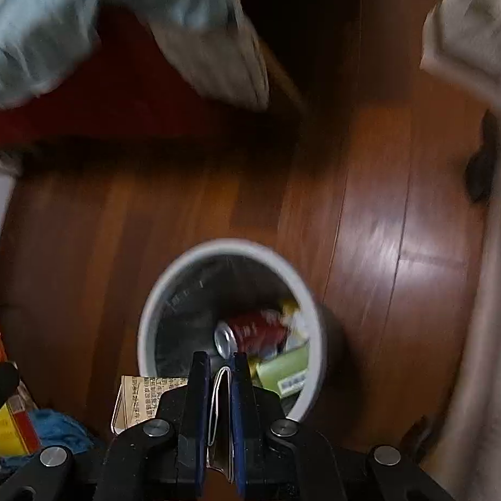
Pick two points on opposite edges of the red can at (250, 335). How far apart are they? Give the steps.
Real span ≈ 6.6 cm
Edges: (244, 313), (256, 354)
Span in pixels = √((256 − 244)² + (354 − 313)²) = 43 px
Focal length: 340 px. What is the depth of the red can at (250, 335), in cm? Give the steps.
Distance = focal length × real span ÷ span in pixels = 340 × 6.6 ÷ 43 = 52.2 cm
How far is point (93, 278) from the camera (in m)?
0.971
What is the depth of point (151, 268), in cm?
83.6
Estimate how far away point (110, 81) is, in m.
0.545
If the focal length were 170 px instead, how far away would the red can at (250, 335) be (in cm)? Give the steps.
Distance = focal length × real span ÷ span in pixels = 170 × 6.6 ÷ 43 = 26.1 cm
